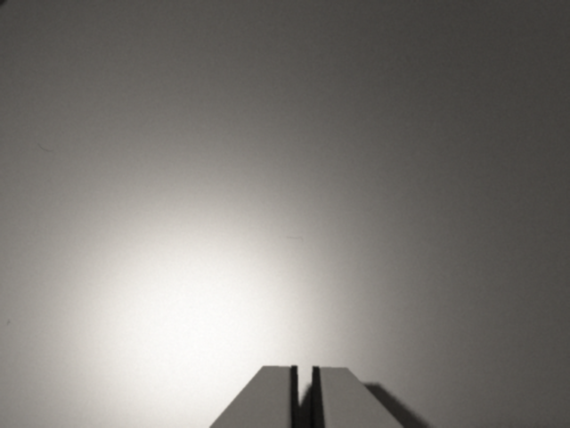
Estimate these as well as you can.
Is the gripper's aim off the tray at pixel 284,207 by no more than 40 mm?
yes

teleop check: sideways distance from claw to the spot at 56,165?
6.9 cm to the left

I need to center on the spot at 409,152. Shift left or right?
right

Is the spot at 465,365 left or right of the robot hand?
right

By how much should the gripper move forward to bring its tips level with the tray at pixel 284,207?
3.9 cm

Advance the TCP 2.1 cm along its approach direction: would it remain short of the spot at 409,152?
yes

